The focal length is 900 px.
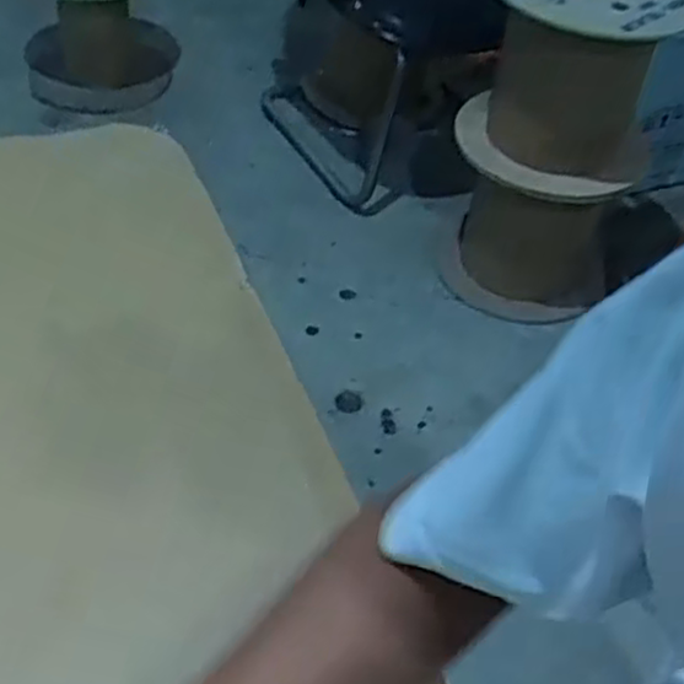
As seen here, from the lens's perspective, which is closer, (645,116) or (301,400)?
(301,400)

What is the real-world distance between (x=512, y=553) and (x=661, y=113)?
174.6 cm

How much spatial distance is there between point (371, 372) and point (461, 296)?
28.0 centimetres

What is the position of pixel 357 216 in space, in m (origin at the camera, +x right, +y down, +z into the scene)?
(0.034, -0.268, 1.922)

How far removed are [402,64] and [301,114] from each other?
0.994 feet

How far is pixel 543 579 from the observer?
0.36 m

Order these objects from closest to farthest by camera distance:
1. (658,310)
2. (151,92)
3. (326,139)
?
(658,310) → (326,139) → (151,92)

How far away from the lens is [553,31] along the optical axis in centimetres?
128.6

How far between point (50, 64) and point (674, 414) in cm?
214.5

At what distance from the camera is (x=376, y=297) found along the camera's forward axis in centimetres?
175.7

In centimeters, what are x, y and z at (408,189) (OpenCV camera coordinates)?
(15.2, -34.9, 205.1)

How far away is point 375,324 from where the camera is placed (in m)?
1.72

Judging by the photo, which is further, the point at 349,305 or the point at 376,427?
the point at 349,305

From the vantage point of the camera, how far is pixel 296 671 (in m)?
0.36

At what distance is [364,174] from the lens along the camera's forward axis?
2012mm

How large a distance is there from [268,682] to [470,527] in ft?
0.33

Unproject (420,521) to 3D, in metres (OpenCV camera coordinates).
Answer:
(0.033, 0.075, 0.374)

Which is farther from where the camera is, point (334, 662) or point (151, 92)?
point (151, 92)

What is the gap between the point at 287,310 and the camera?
1.74m

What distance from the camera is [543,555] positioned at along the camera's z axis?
0.36 m

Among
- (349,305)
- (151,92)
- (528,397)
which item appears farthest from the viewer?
(151,92)

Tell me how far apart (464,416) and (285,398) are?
3.391 feet

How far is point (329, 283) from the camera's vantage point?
1.79m
